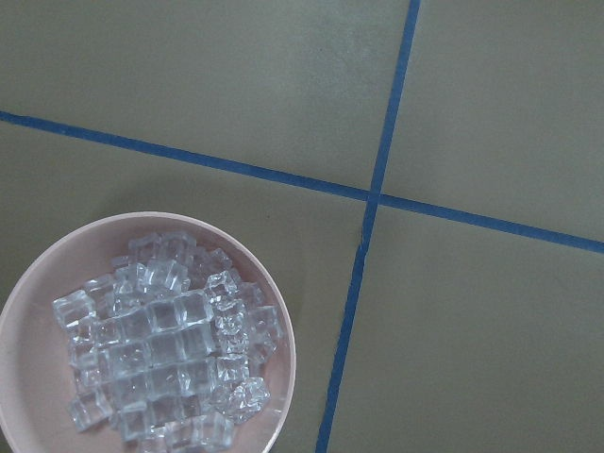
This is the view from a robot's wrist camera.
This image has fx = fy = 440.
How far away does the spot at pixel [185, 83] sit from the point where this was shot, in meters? It's about 0.41 m away.
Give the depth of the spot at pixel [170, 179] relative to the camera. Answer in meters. Depth: 0.40 m.
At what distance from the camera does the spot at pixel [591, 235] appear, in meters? It's about 0.40 m away.
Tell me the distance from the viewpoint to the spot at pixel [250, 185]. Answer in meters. Close to 0.40 m.
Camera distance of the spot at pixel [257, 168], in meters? It's 0.40 m away.
